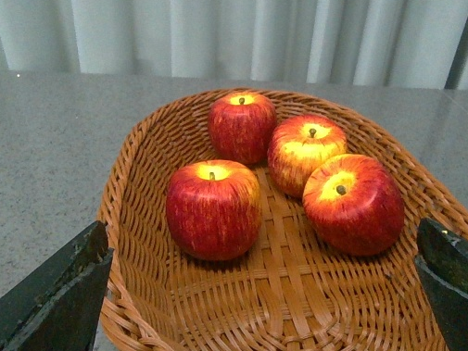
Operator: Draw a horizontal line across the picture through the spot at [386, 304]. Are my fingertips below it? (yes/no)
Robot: no
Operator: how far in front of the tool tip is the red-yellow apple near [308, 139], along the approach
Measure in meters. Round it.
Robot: 0.20
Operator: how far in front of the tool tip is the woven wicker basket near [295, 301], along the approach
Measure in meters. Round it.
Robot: 0.08
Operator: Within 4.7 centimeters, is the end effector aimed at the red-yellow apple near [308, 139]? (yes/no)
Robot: no
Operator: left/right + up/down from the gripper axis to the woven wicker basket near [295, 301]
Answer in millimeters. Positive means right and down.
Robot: 40, 142
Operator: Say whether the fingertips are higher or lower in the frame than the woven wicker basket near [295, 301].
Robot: higher
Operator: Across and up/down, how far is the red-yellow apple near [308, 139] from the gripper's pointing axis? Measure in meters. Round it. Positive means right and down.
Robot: 0.06, 0.08
